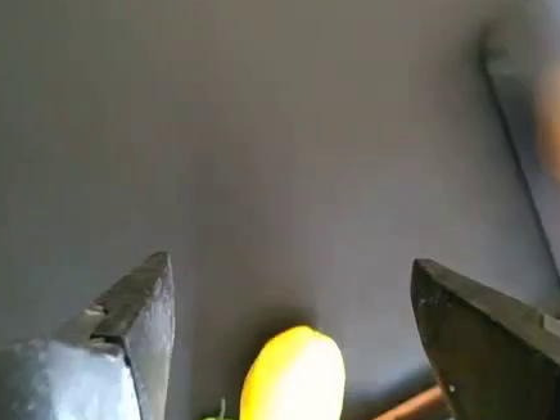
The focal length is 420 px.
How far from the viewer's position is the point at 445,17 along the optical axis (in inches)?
8.86

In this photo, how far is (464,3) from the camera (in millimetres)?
225

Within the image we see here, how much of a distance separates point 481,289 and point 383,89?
16.5 centimetres

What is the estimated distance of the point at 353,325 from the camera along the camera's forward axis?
0.787ft

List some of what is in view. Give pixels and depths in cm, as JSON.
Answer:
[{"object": "lemon", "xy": [290, 383], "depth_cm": 19.5}]

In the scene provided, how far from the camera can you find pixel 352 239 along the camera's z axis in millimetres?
234

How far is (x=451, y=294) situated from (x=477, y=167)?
0.581 feet

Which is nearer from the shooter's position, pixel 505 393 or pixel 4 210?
pixel 505 393

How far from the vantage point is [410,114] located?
0.229 meters

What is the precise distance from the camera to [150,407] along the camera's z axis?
7.8cm

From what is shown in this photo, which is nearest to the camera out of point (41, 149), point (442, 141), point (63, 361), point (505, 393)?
point (63, 361)

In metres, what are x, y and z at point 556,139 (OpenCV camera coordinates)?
(0.137, -0.035, 0.207)

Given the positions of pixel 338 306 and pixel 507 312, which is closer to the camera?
pixel 507 312

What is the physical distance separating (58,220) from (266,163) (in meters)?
0.112

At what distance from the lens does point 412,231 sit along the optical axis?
23.7cm

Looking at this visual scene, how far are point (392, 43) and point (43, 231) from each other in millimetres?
209

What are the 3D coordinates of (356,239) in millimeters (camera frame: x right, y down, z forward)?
(43, 16, 234)

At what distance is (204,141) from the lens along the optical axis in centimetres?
21.8
